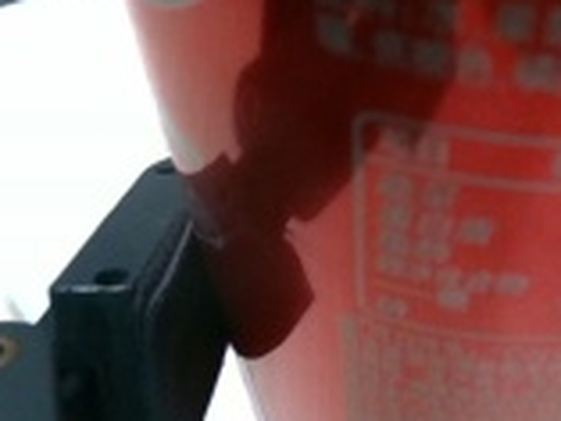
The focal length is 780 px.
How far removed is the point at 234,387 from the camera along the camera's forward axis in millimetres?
281

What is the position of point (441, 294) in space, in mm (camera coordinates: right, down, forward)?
(12, 6, 57)

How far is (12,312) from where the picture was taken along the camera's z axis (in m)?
0.302

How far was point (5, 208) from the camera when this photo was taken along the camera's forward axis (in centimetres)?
33.2

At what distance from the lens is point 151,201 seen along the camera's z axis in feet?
0.299

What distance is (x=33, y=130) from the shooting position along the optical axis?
0.360m

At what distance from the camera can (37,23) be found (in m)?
0.408

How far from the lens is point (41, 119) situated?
0.364 m

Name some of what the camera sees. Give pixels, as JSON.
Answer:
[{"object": "can", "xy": [527, 165]}]

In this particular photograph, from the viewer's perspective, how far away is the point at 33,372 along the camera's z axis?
68 millimetres
